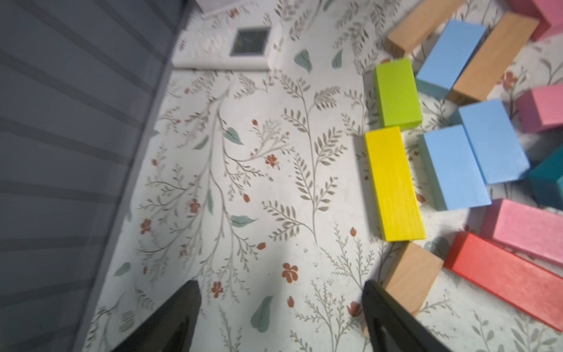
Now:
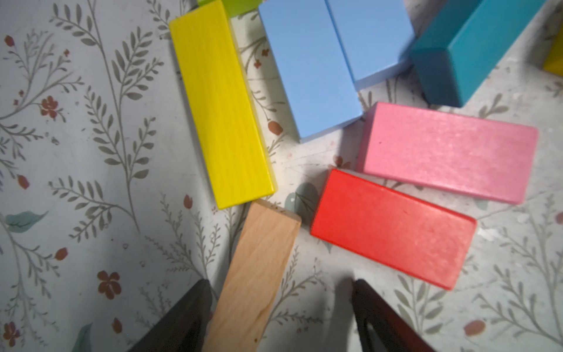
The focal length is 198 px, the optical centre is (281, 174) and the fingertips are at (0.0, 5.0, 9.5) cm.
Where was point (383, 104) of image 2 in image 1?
[507, 200]
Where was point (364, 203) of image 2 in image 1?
[493, 259]
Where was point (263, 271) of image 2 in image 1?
[415, 286]
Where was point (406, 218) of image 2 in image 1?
[525, 274]
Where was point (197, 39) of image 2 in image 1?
[381, 144]
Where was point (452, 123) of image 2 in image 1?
[559, 221]
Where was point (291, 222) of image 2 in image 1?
[438, 259]
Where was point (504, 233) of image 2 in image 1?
out of view
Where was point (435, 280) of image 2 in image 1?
[549, 322]
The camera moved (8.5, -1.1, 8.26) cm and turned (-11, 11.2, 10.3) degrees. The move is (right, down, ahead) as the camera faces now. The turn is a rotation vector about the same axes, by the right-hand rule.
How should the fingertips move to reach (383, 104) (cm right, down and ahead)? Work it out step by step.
Match in image 1: (507, 200)
Lens distortion: small
Corrected for the turn = (507, 200) rotated by (11, -11.2, -10.3) degrees = (433, 130)
Disparity in x = 433 - 383 = 50 px
Pixels from centre = 433 - 281 = 152 px
Depth = (focal length × move right - pixels from centre × move ahead) / disparity = (198 × 8.5 - 152 × 8.26) / 50 = (1683 - 1255.52) / 50 = 427.48 / 50 = 8.5 cm
Right of the camera ≈ 4.5 cm
Down from the camera ≈ -2.8 cm
Offset = (right, down, depth) - fingertips = (4.5, -2.8, 8.5) - (0.0, 5.0, 9.5) = (4.5, -7.8, -1.0) cm
Would the fingertips close on that exact spot? no
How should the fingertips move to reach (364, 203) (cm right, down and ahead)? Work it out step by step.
Match in image 1: (493, 259)
Lens distortion: small
Corrected for the turn = (493, 259) rotated by (11, -11.2, -10.3) degrees = (424, 180)
Disparity in x = 424 - 364 = 60 px
Pixels from centre = 424 - 281 = 143 px
Depth = (focal length × move right - pixels from centre × move ahead) / disparity = (198 × 8.5 - 143 × 8.26) / 60 = (1683 - 1181.18) / 60 = 501.82 / 60 = 8.4 cm
Right of the camera = (x - centre x) × depth / focal length = (364 - 281) × 8.4 / 198 = 3.5 cm
Down from the camera = (y - centre y) × depth / focal length = (203 - 174) × 8.4 / 198 = 1.2 cm
Offset = (right, down, depth) - fingertips = (3.5, 1.2, 8.4) - (0.0, 5.0, 9.5) = (3.5, -3.8, -1.1) cm
Would the fingertips close on that exact spot? no
